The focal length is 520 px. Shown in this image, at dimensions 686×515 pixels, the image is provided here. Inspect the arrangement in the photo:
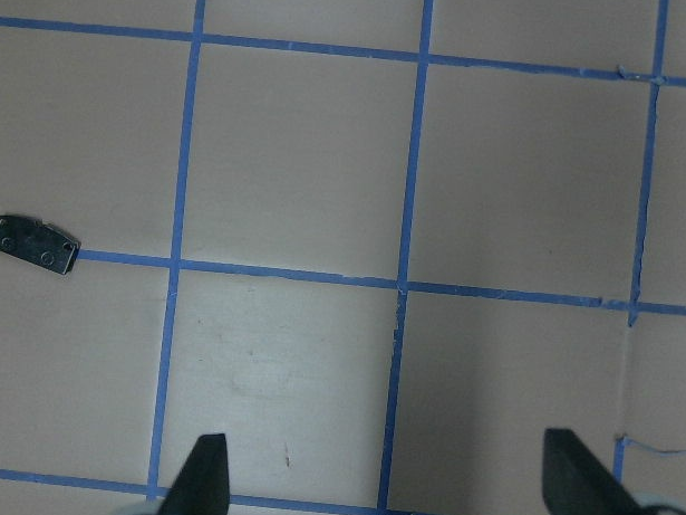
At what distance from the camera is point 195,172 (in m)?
0.544

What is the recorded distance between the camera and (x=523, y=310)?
541mm

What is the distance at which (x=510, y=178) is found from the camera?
0.543 metres

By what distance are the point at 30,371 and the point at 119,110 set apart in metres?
0.290

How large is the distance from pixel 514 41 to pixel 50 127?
0.497m

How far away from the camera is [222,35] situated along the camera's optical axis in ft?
1.787

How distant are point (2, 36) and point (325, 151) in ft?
1.196

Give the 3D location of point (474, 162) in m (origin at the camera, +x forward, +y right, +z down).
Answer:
(0.543, 0.138, -0.099)

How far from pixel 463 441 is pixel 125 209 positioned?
429 mm

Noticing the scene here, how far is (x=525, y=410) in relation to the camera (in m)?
0.540

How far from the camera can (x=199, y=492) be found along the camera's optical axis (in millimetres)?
118

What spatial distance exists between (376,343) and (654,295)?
295 millimetres

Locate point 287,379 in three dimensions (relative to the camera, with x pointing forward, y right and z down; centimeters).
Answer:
(54.1, -5.8, 12.7)

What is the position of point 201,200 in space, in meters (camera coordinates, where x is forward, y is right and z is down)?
(0.543, -0.149, -0.060)

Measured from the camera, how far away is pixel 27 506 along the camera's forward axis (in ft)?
1.773

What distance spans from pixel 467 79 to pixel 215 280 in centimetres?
33.8

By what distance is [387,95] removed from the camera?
0.544 meters

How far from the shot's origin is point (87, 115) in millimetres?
545
